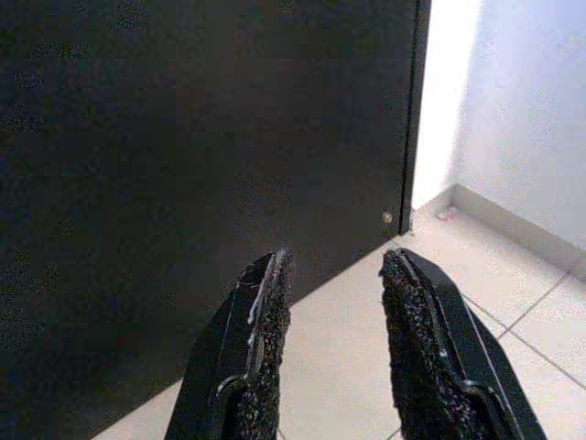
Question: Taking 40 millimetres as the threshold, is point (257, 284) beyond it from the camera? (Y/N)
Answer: Y

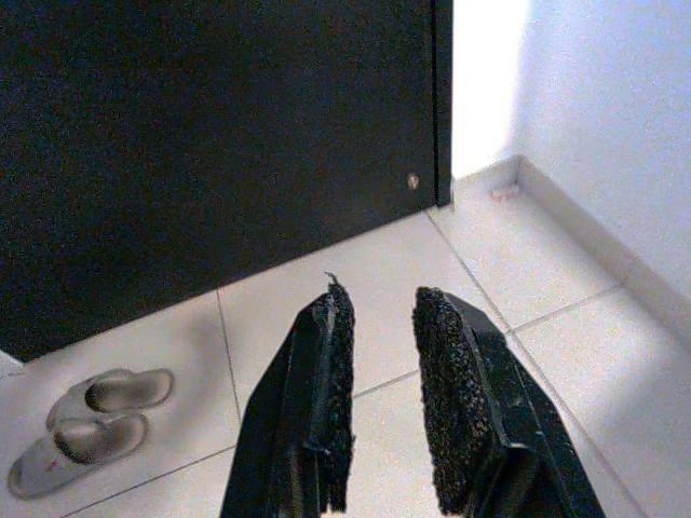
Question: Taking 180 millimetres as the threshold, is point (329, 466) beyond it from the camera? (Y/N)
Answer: N

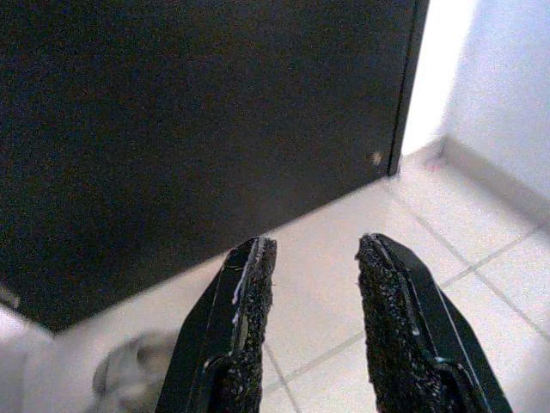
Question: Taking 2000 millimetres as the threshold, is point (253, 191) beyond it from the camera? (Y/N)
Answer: N

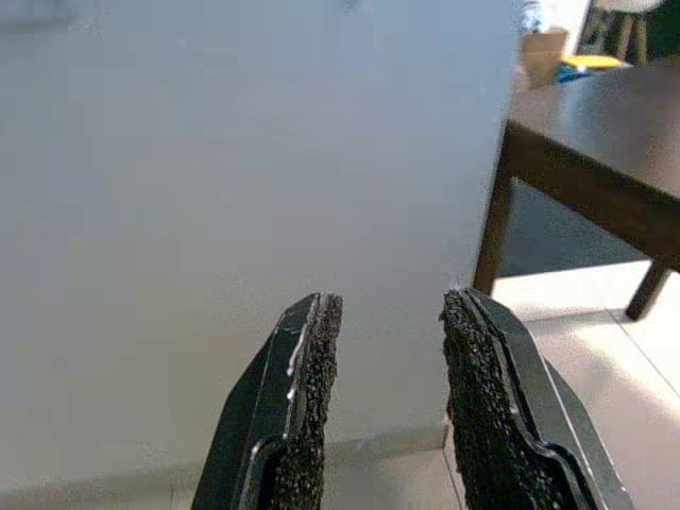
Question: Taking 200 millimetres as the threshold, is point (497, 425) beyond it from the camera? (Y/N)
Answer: N

